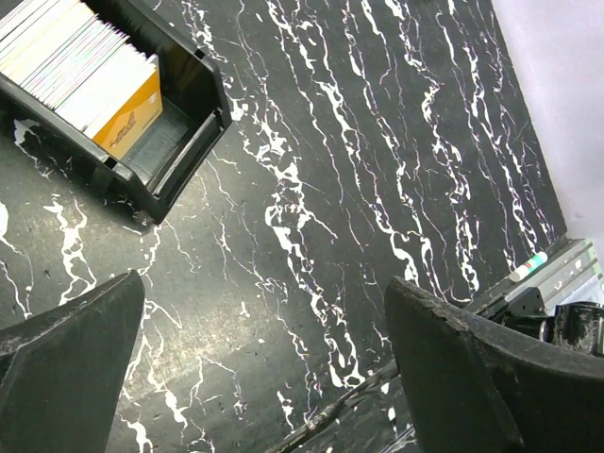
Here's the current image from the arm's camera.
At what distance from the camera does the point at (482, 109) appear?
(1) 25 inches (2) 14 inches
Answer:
(1) 25 inches
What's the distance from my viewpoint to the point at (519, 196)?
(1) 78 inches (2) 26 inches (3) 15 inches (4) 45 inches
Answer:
(2) 26 inches
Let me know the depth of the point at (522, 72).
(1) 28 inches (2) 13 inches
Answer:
(1) 28 inches
